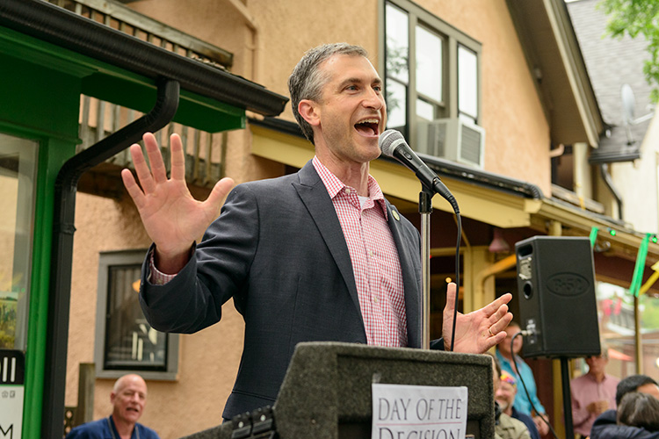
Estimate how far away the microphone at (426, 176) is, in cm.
248.0
